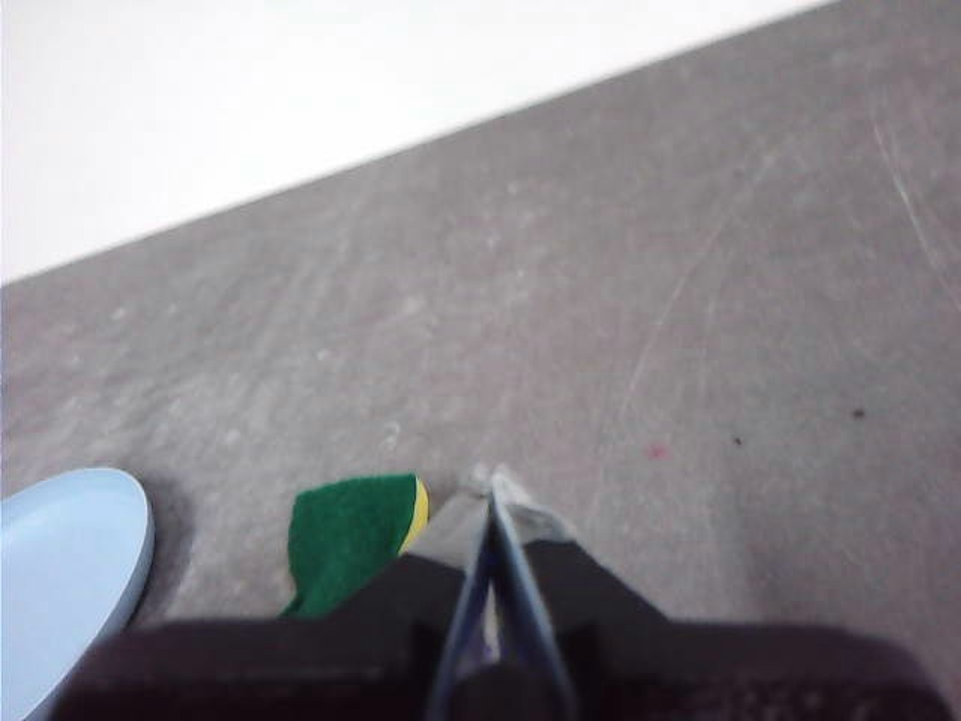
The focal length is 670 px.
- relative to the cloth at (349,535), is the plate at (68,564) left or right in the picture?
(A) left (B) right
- (A)
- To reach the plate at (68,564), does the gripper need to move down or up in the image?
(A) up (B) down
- (B)
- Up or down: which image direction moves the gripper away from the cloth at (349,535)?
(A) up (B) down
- (A)
